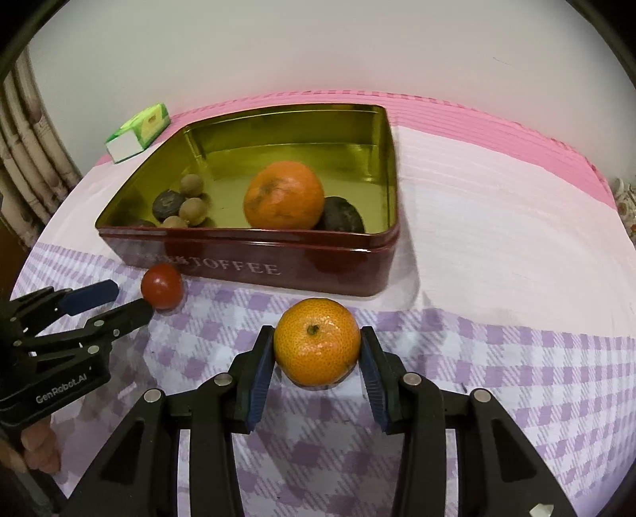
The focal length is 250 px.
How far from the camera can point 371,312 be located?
137 millimetres

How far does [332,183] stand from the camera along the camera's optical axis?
20.2 cm

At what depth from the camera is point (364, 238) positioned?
104 mm

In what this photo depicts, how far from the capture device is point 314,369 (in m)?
0.096

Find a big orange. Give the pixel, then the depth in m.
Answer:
(283, 196), 0.106 m

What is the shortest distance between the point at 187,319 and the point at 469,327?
17.8 centimetres

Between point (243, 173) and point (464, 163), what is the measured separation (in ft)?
0.775

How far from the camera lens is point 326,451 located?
3.81 inches

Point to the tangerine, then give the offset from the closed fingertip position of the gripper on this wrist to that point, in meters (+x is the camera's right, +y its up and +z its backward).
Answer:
(317, 341), offset (-0.001, 0.007, 0.031)

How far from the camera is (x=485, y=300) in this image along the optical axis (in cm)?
13.0

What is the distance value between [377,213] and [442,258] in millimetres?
59

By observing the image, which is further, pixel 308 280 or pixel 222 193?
pixel 222 193

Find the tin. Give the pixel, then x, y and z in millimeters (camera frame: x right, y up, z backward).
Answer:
[247, 259], at (-38, 6, -130)

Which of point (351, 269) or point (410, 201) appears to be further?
point (410, 201)

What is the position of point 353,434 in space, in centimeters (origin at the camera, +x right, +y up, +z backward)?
(1.8, -8.1, -10.0)

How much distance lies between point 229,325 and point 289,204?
0.083 m

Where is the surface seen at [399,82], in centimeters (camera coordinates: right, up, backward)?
(14.7, 33.1, -31.9)

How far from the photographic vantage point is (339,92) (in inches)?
13.79

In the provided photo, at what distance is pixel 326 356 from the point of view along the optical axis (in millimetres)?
96

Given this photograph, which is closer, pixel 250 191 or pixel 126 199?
pixel 250 191
